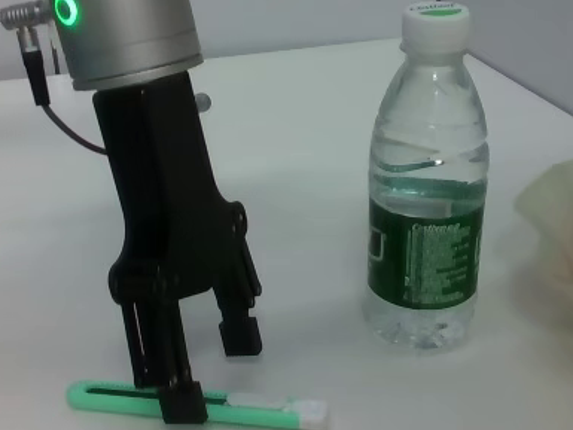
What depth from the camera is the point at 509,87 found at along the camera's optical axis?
0.833 metres

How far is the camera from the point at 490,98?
2.647 feet

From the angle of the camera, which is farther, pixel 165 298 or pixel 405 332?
pixel 405 332

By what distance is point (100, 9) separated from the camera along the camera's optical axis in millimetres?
346

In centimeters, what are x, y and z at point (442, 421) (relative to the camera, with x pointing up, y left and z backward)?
(-9.8, -7.4, -42.8)

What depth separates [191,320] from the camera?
50.6 cm

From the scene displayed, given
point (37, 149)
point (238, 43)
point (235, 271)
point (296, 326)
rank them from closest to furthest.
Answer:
point (235, 271)
point (296, 326)
point (37, 149)
point (238, 43)

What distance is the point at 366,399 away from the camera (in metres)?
0.443

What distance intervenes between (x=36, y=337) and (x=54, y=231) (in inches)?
4.65

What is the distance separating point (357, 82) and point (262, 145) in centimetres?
17.2

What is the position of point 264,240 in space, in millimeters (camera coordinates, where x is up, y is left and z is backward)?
(-16, 14, -585)

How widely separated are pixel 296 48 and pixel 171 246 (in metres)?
0.605

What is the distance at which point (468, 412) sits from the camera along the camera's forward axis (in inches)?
17.09

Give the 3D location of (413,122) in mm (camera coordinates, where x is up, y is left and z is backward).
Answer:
(44, -60, -424)

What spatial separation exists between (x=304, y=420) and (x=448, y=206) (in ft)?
0.400

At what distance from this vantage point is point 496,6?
85.4cm

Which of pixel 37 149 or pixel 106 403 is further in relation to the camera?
pixel 37 149

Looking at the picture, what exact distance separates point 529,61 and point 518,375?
1.433 feet

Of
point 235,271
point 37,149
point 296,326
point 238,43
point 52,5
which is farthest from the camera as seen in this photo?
point 238,43

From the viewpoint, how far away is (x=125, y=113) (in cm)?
36.3

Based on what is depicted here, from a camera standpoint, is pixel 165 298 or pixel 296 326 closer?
pixel 165 298

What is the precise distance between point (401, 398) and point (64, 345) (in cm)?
18.0

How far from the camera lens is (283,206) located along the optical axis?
62.8cm
